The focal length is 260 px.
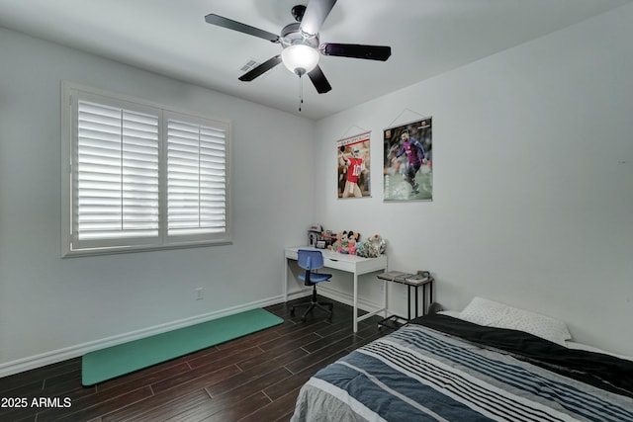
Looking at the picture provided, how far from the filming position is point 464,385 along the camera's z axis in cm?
141

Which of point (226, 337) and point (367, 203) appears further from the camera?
point (367, 203)

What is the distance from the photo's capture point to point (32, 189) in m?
2.30

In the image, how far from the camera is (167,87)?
2990 mm

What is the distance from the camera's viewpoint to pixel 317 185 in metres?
4.42

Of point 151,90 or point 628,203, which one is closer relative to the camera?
point 628,203

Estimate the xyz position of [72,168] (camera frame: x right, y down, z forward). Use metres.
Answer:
(-2.24, -0.39, 2.43)

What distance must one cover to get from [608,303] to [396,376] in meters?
1.82

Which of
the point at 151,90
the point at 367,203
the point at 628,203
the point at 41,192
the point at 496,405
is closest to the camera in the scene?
the point at 496,405

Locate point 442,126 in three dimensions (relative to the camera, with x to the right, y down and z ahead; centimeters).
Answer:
(137, -93, 288)

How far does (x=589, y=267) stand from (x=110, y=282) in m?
4.21

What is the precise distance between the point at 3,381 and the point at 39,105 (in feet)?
7.54

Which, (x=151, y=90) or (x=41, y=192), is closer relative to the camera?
(x=41, y=192)

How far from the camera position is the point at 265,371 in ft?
7.45

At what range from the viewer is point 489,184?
2562mm

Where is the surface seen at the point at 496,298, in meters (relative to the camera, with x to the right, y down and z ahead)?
(1.70, 0.83, 2.50)

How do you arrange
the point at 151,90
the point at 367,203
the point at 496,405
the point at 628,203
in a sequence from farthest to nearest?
the point at 367,203, the point at 151,90, the point at 628,203, the point at 496,405

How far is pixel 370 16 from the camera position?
202 cm

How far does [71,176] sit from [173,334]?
186 cm

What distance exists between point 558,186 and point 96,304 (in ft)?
14.1

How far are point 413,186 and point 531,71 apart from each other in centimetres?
143

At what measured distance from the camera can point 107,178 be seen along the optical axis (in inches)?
102

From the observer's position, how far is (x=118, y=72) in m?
2.69
